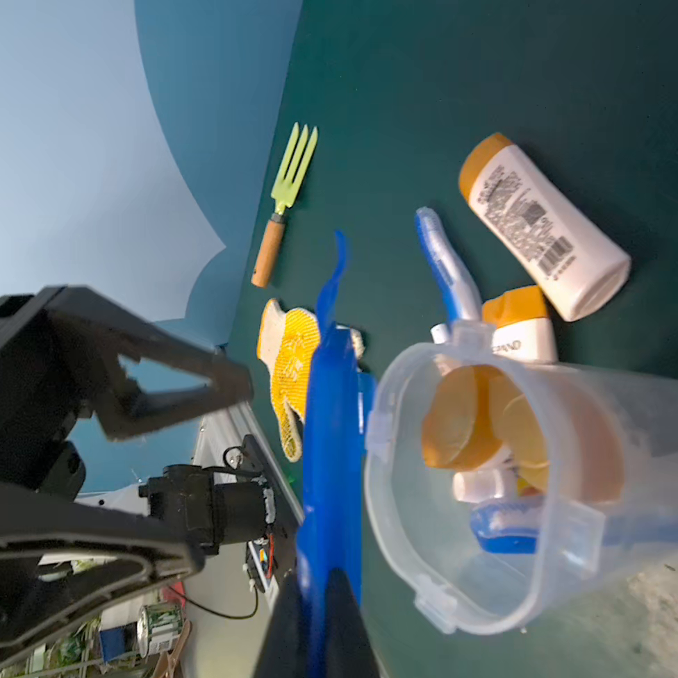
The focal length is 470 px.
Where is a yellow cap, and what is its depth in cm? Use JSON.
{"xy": [494, 144], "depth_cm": 28.5}
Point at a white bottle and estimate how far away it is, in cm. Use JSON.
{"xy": [578, 265], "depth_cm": 23.0}
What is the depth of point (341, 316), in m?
0.459
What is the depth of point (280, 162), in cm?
62.2
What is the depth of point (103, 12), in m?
0.548
